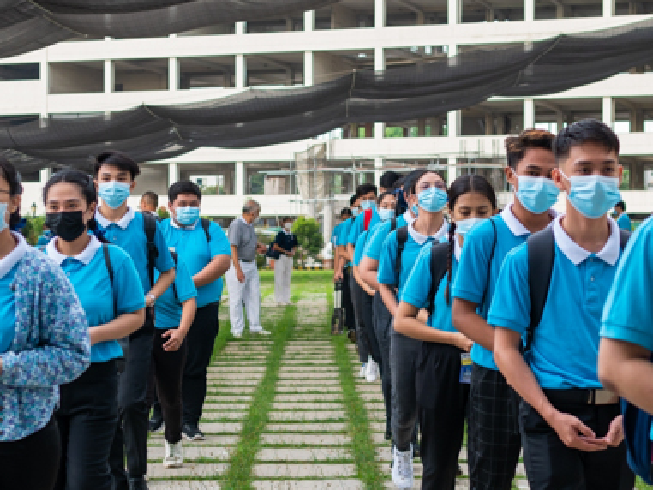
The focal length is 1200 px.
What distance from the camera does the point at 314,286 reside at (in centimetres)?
3105

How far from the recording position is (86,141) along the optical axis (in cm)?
1472

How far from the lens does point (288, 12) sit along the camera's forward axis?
372 inches

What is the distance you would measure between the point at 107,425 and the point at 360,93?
28.1 feet

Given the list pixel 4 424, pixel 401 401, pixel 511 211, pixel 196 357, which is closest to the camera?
pixel 4 424

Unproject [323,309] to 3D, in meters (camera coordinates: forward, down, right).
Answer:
(23.45, 1.26, -0.07)

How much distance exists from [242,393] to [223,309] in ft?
40.0

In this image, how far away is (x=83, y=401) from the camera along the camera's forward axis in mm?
5096

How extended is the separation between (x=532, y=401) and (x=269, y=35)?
51010mm

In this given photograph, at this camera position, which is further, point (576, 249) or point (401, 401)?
point (401, 401)

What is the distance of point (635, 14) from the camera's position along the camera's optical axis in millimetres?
52117

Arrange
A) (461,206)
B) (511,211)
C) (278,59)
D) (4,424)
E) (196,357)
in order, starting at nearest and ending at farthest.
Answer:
(4,424) < (511,211) < (461,206) < (196,357) < (278,59)

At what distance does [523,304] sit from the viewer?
4.10 meters

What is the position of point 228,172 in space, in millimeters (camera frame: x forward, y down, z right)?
(57311, -3477, -4674)

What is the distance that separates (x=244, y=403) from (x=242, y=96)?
3.76 metres

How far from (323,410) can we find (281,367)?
10.9 ft

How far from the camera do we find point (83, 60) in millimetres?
56281

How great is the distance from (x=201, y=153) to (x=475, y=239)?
51633 mm

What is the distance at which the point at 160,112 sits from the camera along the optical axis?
45.0 ft

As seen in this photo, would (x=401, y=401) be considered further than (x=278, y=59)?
No

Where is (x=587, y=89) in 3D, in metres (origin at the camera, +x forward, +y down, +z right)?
(51.06, -6.51, 10.94)

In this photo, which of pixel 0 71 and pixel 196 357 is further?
pixel 0 71

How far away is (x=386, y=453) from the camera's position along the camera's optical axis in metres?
8.71
